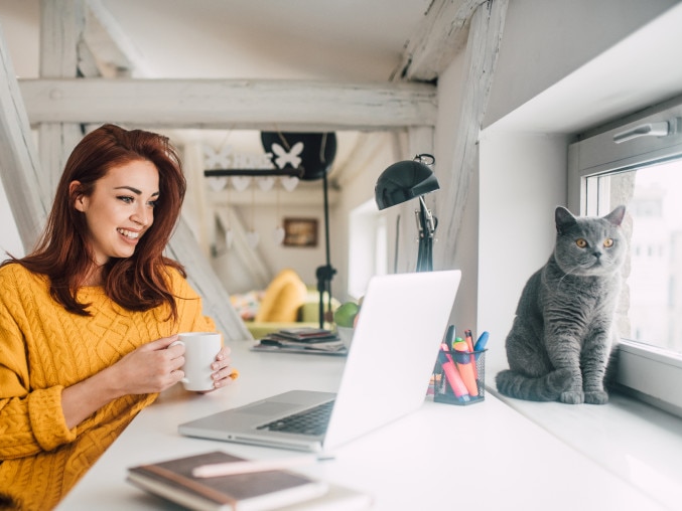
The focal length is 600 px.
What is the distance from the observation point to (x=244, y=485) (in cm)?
60

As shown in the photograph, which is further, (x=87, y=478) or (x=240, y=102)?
(x=240, y=102)

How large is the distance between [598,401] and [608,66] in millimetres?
635

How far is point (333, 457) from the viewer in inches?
31.7

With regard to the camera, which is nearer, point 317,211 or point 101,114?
point 101,114

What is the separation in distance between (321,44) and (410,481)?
1968mm

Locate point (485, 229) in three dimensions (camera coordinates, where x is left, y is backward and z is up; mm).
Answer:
(-382, -1595, 68)

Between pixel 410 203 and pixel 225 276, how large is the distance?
218 inches

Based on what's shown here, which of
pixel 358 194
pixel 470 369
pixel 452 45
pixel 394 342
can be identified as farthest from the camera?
pixel 358 194

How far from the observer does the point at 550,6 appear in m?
1.18

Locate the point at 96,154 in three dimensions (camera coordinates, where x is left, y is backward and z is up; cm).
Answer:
(51, -126, 21)

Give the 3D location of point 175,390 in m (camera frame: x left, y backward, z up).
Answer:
(0.35, -1.27, -0.29)

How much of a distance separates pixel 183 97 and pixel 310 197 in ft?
17.5

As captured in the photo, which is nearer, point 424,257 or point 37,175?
point 424,257

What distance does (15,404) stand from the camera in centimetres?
100

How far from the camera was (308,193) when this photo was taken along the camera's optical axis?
7.46 meters

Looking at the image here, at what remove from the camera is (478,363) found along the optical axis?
1161mm

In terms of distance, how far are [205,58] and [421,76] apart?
136 cm

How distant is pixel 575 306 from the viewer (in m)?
1.18

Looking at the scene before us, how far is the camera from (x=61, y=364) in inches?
45.3

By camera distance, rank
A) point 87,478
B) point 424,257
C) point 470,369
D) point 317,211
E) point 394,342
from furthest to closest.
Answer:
point 317,211 → point 424,257 → point 470,369 → point 394,342 → point 87,478

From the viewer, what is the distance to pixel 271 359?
1.66 m

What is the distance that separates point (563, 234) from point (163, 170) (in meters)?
0.89
